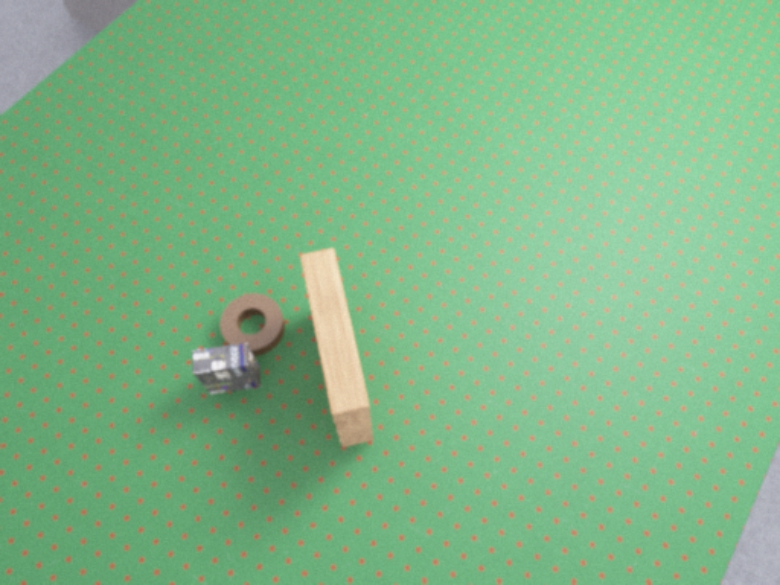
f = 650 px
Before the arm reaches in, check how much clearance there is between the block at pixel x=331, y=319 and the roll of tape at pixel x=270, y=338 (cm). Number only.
4
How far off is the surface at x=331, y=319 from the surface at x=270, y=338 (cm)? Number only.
13
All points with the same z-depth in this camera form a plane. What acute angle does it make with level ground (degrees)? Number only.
26
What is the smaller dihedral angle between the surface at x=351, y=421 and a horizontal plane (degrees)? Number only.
90
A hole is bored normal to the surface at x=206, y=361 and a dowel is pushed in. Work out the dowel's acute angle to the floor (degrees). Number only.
89
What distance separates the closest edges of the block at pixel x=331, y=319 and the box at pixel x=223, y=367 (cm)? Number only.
7
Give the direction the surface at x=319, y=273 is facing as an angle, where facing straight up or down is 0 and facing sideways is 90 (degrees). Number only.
0
